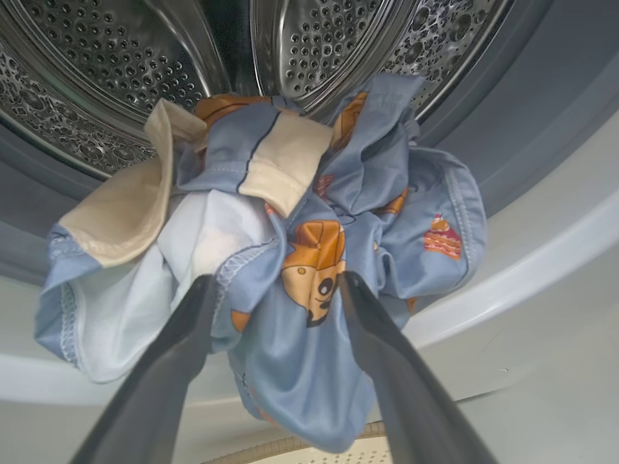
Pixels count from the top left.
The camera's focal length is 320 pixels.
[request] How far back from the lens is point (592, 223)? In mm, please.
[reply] 188 millimetres.
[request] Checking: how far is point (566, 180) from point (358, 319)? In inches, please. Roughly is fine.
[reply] 6 inches.
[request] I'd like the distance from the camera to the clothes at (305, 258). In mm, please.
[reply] 120 millimetres.
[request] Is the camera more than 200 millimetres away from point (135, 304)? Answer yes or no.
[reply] No.
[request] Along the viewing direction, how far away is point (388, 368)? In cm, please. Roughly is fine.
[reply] 7 centimetres.
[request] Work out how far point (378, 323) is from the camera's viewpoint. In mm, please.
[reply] 83 millimetres.
